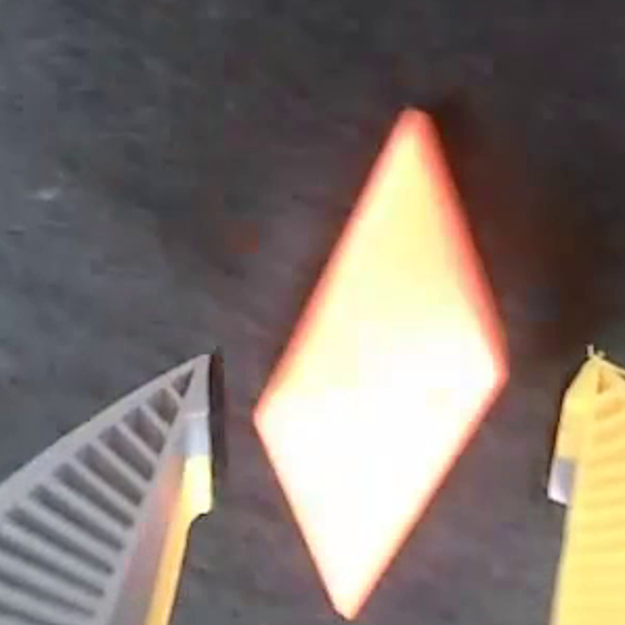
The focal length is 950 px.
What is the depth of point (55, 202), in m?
0.14
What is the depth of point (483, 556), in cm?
14.2
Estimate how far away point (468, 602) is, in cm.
14.6
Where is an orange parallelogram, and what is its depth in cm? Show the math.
Position in the image: (391, 370)
Opposite edges: (299, 323), (484, 413)
Apparent size = √((484 - 299)² + (413 - 323)²) = 206 px
Physical size ≈ 2.8 cm
Depth = focal length · physical size / apparent size = 950 · 2.8 / 206 = 12.9 cm
